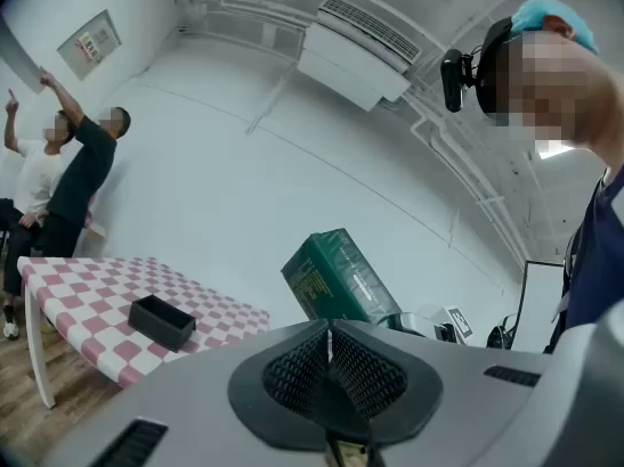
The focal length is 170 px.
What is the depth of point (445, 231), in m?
1.901
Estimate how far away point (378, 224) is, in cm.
158.9
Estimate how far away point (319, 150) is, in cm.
147.1
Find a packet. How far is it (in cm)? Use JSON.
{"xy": [335, 280], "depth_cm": 16.0}
